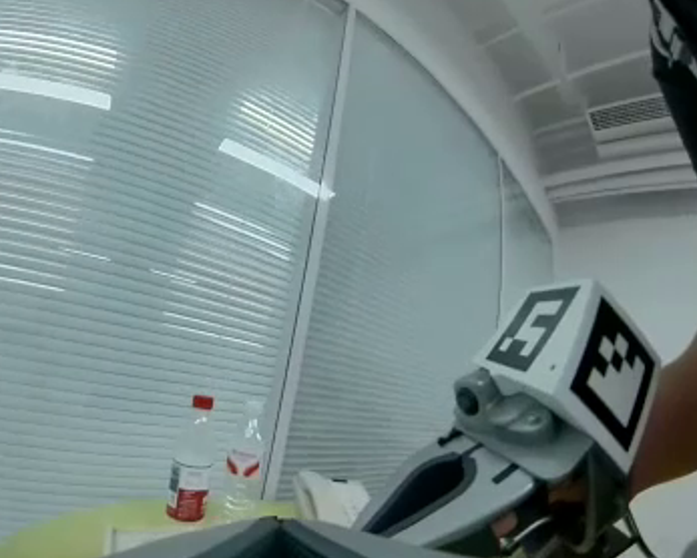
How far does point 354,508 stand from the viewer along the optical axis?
1.612 feet

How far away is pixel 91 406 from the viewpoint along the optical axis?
15.45 inches

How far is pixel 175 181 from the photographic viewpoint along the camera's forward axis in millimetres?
588

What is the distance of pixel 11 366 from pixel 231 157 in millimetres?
641

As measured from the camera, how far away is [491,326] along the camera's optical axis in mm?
1454

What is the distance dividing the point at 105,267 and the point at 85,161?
227mm

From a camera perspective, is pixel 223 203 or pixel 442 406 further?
pixel 442 406

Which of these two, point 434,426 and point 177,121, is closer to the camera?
point 177,121

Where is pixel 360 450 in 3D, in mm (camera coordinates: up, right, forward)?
(-498, 54, 806)

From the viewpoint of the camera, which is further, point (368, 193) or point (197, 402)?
point (368, 193)

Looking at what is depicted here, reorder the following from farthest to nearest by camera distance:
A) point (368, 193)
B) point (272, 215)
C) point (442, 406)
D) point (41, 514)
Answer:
point (442, 406)
point (368, 193)
point (272, 215)
point (41, 514)

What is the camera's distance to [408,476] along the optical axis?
0.565 ft

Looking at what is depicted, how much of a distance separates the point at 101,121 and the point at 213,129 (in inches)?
9.82

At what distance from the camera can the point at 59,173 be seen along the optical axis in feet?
1.41

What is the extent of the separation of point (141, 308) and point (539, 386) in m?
0.61

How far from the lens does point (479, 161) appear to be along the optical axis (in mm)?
1621

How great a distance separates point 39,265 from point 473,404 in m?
0.66

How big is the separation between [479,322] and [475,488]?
134.4cm

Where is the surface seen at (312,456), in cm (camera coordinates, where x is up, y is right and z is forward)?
(-45.6, -7.9, 68.9)

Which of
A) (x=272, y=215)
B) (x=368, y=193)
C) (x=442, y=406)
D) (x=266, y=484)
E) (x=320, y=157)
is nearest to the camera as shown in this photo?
(x=266, y=484)

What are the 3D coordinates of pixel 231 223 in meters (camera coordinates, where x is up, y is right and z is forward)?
(0.132, -0.253, 0.660)

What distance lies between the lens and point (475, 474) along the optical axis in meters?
0.14

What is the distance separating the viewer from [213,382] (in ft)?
1.86
